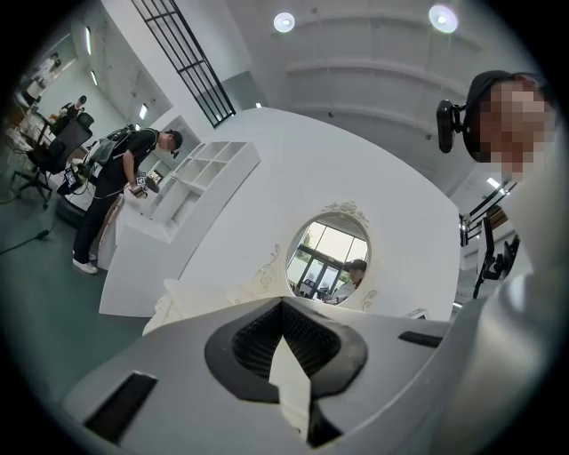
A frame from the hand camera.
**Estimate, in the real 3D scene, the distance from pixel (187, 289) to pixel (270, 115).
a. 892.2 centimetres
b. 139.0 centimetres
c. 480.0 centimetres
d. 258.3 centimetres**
d

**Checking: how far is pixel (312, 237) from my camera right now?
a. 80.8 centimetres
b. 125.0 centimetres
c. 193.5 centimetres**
a

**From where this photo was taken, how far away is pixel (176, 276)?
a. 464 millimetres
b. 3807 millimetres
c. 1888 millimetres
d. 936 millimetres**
d

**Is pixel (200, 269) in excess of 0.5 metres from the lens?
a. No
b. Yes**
b

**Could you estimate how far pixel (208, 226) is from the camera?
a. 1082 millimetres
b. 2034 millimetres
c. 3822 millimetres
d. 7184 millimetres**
a

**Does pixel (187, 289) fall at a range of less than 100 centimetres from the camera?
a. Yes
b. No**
a

